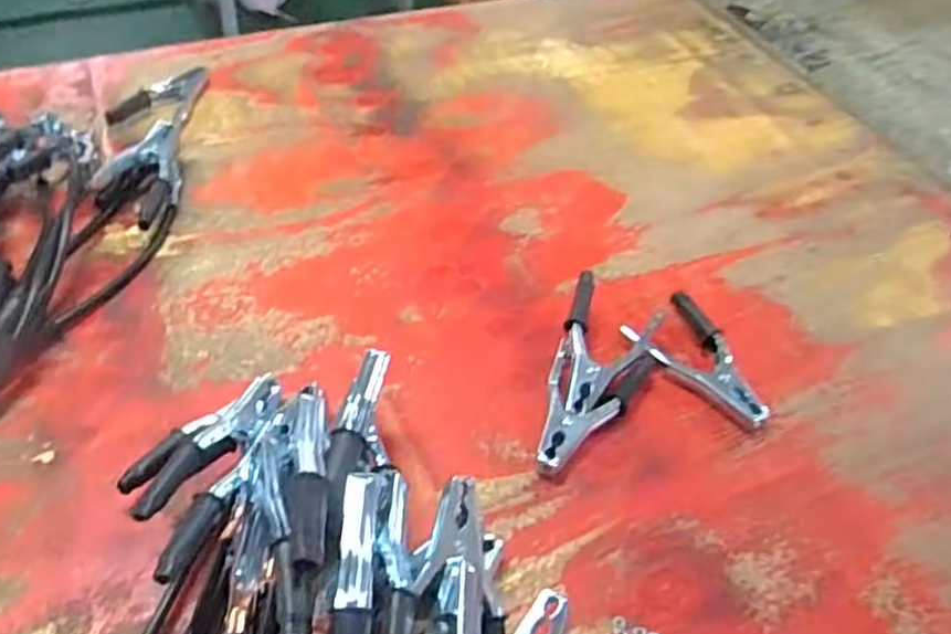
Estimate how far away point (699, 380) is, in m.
0.645
